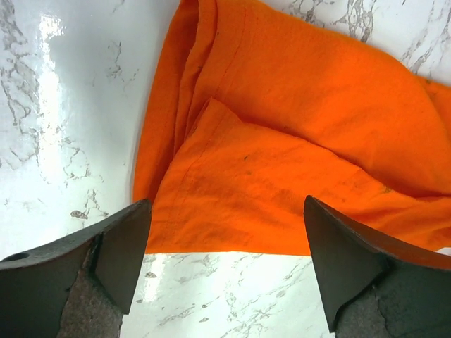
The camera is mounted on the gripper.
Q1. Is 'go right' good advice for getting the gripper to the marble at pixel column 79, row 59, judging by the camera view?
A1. no

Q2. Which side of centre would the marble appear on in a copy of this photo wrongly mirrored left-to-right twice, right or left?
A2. left

